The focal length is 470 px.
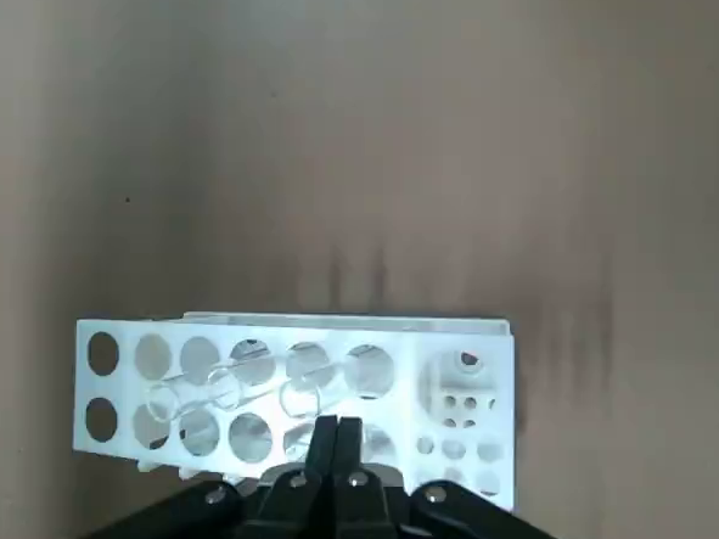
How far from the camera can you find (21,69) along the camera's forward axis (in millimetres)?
404

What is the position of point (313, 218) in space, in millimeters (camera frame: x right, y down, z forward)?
(-31, -34, 316)

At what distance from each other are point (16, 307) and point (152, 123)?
195mm

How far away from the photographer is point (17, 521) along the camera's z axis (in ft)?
1.252

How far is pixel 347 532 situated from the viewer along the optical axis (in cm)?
8.5

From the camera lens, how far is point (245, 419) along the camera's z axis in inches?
8.76

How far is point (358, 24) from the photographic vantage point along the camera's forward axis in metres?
0.313

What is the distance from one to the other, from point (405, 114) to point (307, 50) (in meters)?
0.086

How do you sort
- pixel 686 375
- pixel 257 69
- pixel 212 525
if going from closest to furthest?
pixel 212 525, pixel 686 375, pixel 257 69

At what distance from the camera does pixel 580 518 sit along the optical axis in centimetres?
26.2

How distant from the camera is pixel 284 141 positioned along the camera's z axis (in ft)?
1.066

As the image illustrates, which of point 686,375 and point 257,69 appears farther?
point 257,69

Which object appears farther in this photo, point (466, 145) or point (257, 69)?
point (257, 69)

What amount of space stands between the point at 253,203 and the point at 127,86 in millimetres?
150

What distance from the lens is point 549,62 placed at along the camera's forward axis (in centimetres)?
27.7

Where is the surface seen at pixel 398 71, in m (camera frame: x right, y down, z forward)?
(0.025, -0.128, 0.303)

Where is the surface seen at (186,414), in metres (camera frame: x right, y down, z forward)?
(-0.084, 0.071, 0.229)

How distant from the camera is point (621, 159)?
0.264 meters

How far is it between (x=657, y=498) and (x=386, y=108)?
0.276 m

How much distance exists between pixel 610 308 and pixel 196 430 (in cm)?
23.1

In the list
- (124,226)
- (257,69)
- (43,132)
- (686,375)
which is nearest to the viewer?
(686,375)

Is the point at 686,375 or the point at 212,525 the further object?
the point at 686,375

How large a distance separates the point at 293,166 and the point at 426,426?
0.655ft
